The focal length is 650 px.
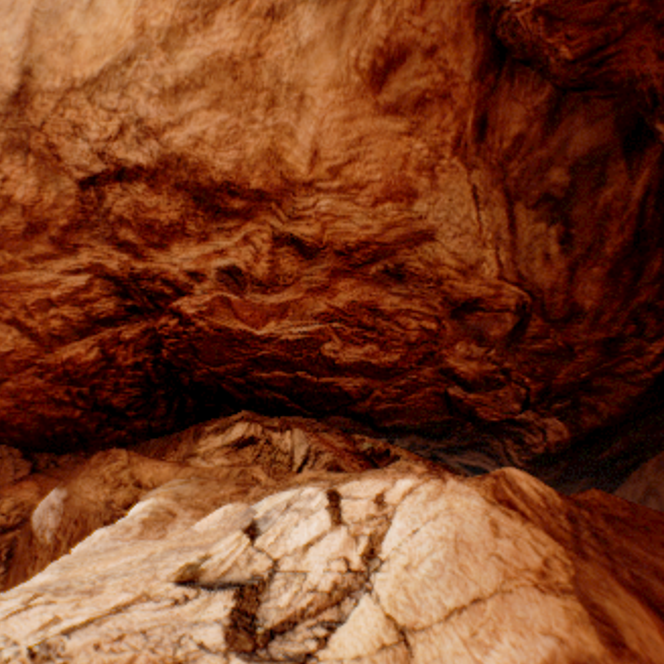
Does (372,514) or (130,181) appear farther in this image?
(130,181)

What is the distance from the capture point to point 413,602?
5994mm

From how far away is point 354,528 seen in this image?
7008mm

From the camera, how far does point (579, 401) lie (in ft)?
61.9

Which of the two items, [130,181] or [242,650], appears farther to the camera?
[130,181]

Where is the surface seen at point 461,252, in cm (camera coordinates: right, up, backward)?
(291, 184, -1482)

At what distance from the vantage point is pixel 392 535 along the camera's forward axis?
672 cm

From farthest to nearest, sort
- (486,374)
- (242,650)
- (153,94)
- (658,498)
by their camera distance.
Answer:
(658,498)
(486,374)
(153,94)
(242,650)

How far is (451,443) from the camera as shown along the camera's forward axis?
21.1m

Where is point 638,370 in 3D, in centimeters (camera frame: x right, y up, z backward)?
(794, -94, -1751)

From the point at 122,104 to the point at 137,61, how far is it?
0.91 meters

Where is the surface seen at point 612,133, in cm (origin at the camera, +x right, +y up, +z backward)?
(626, 452, -1475)

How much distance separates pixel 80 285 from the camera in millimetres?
16284

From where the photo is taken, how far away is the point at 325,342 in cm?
1678

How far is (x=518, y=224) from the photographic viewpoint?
14701 millimetres

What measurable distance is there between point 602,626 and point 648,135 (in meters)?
12.6

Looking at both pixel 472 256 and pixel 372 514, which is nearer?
pixel 372 514

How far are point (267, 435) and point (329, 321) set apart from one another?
3.27 metres

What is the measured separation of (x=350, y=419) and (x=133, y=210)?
8.83 meters

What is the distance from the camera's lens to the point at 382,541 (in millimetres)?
6696

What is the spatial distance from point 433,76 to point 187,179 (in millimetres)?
5817

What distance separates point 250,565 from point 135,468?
27.6 feet

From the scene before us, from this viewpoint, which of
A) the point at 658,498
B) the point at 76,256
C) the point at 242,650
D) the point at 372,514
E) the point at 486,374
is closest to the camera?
the point at 242,650
